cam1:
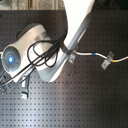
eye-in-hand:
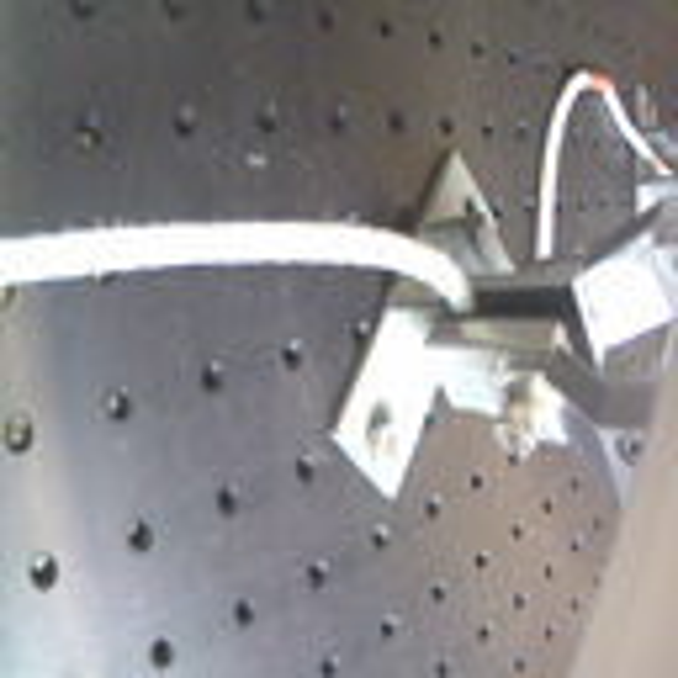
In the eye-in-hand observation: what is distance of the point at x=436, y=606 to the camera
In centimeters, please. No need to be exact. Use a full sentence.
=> Relative to the camera, the point at x=436, y=606 sits at a depth of 18cm.
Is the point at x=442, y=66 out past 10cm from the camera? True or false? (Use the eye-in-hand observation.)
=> true
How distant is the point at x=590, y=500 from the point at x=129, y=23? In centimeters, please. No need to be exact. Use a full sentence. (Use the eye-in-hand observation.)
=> The direct distance between the point at x=129, y=23 and the point at x=590, y=500 works out to 24cm.
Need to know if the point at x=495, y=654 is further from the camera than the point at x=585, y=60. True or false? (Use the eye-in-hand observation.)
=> false
